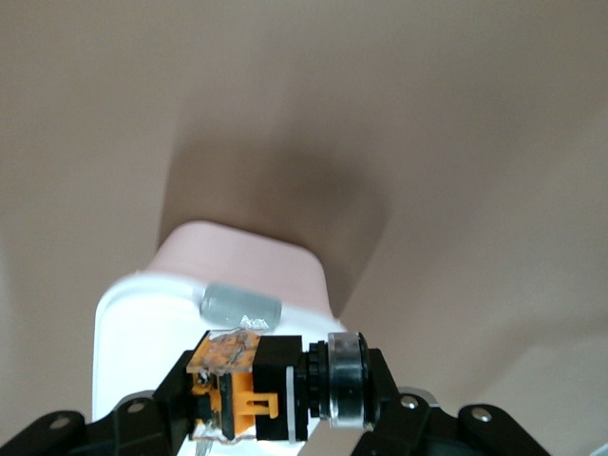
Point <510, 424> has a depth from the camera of 99 mm.
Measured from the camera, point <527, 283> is 485 mm away.
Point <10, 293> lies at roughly 510 mm from the camera.
